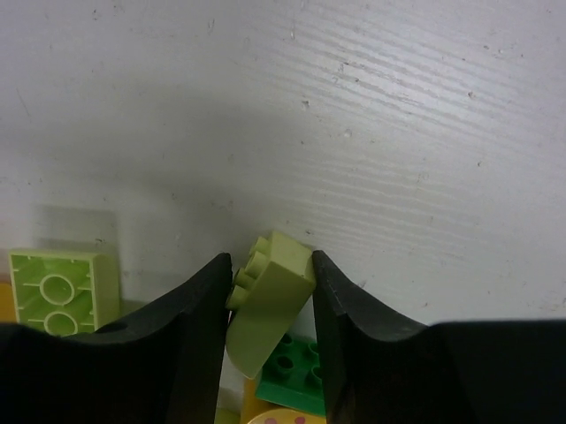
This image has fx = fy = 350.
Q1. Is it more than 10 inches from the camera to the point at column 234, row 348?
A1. no

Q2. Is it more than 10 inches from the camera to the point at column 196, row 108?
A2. no

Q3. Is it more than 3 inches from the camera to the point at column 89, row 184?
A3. yes

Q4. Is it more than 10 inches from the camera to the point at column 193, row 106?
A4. no

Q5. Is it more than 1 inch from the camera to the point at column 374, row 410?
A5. yes

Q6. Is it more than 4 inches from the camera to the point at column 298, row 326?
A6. yes

